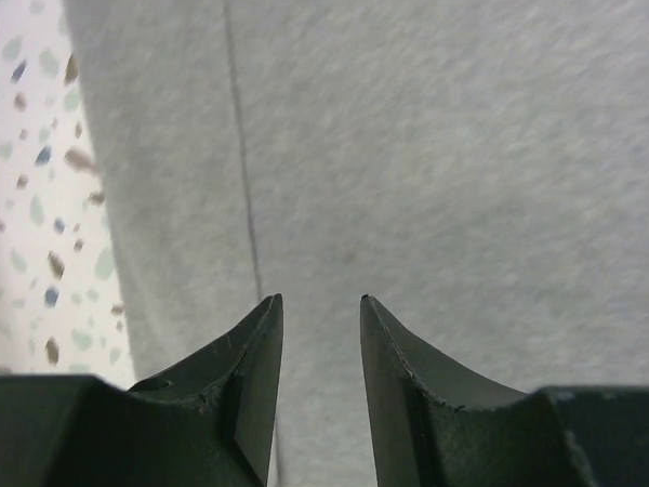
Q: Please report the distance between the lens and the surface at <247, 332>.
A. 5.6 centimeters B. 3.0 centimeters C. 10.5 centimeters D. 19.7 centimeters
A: C
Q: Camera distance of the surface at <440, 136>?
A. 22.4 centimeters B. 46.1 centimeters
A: A
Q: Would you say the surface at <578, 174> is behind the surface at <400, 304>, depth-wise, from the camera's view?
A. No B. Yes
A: A
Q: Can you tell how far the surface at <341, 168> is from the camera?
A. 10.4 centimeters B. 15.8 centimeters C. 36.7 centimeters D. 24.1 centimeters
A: D
